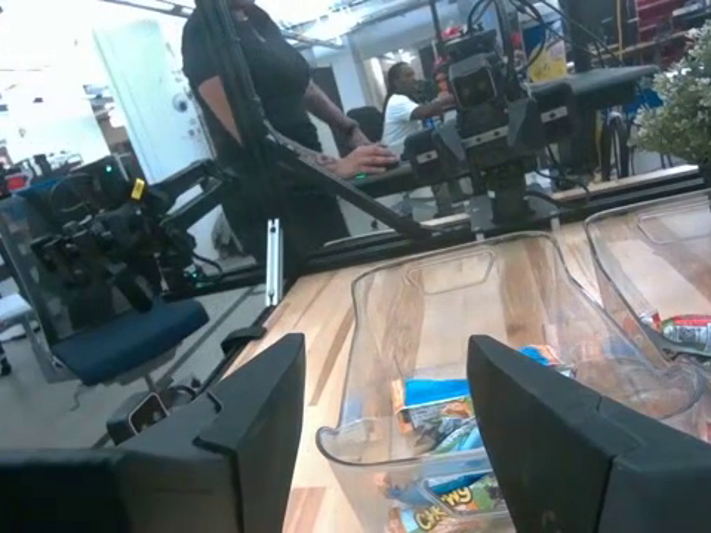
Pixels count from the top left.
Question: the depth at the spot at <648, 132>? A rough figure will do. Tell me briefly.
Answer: Around 0.6 m.

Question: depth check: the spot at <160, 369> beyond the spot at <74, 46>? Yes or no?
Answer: no

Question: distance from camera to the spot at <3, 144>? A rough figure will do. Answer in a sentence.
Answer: It's about 3.8 m away.

